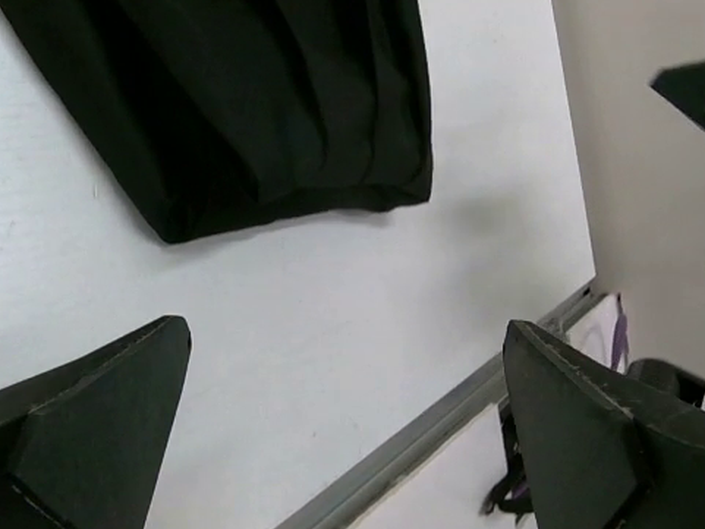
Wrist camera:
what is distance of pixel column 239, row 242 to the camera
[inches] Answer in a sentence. Pixel column 239, row 242 has a depth from the camera of 12.5 inches.
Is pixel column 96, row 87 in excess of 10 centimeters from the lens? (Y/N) Y
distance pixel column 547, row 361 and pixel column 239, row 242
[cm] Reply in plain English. Straight-line distance, pixel column 547, row 361 to pixel column 239, row 242: 22.9 centimeters.
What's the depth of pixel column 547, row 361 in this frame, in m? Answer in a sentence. Pixel column 547, row 361 is at a depth of 0.113 meters.
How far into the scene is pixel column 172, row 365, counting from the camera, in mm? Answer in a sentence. From the viewpoint of this photo, pixel column 172, row 365 is 140 millimeters away.
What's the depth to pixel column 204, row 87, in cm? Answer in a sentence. From the viewpoint of this photo, pixel column 204, row 87 is 28.4 centimeters away.
